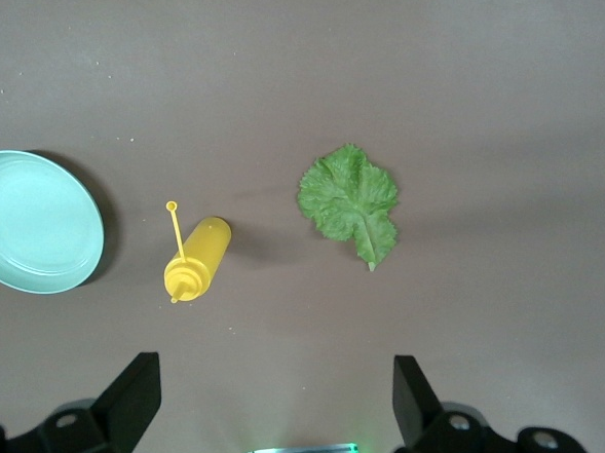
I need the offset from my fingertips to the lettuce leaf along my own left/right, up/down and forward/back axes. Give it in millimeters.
right: 67, up: 49, forward: 348
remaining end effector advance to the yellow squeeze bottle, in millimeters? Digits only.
231
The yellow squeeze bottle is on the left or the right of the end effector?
left
